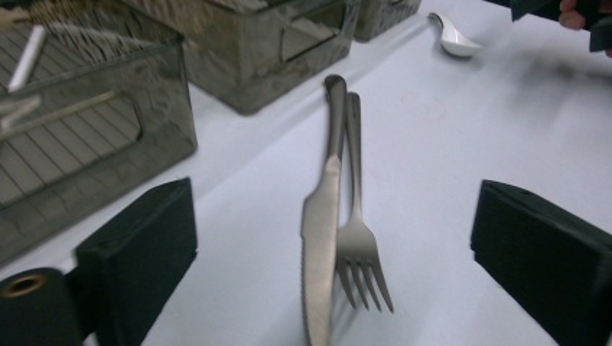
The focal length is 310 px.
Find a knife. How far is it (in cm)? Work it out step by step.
Location: (319, 216)
Edges: (304, 209), (339, 211)
Apparent size = √((339 − 304)² + (211 − 209)²) = 35 px
Real size ≈ 2.1 cm
Distance = focal length × real size / apparent size = 310 × 2.1 / 35 = 18.6 cm
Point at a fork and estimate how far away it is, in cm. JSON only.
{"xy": [358, 257], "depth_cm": 16.9}
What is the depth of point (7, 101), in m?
0.114
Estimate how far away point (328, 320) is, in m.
0.146
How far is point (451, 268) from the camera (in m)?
0.175
